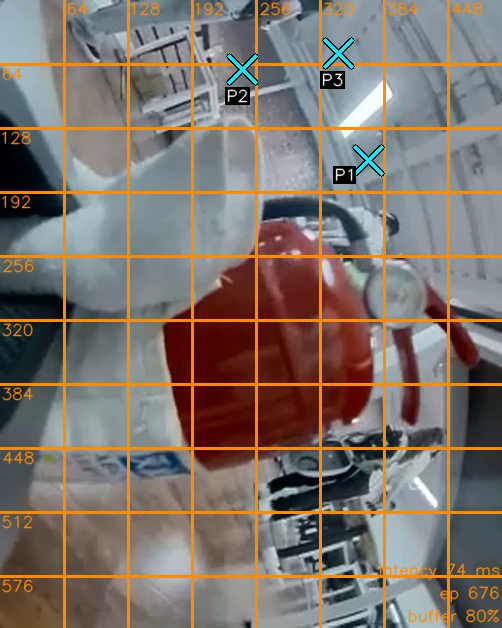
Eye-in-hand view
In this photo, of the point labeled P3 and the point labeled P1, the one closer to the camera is the point labeled P3.
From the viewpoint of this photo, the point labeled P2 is 321 cm away.
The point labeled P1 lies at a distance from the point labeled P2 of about 258 cm.
